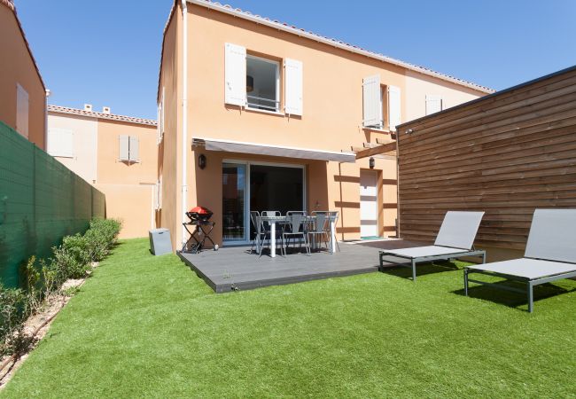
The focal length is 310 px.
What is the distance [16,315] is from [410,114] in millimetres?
16442

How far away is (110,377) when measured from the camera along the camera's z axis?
3273 millimetres

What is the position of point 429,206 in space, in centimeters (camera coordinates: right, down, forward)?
(460, 22, 1015)

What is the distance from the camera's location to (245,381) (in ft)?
10.3

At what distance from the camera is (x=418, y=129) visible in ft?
35.1

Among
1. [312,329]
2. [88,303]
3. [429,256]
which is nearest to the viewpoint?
[312,329]

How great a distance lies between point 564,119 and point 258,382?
8.35 meters

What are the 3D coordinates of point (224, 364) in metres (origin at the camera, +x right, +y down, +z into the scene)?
(-0.70, 1.84, 3.47)

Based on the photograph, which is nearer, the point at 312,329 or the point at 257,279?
the point at 312,329

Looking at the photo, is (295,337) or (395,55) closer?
(295,337)

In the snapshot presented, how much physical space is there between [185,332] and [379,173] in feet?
41.6

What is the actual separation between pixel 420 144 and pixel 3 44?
13141 mm

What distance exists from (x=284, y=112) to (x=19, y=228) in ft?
31.5

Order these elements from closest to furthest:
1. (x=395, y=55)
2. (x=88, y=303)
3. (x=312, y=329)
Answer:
(x=312, y=329), (x=88, y=303), (x=395, y=55)

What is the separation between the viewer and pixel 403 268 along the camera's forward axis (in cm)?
800

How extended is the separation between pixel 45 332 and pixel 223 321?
8.55 feet

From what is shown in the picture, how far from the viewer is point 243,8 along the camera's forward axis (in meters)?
11.8

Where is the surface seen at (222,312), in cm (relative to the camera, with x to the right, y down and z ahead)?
(-104, 181, 499)

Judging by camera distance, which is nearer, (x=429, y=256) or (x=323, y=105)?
(x=429, y=256)

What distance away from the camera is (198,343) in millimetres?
3994

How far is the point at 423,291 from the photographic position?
6.04 meters

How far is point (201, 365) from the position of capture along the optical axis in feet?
11.4

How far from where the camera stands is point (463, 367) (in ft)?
10.9
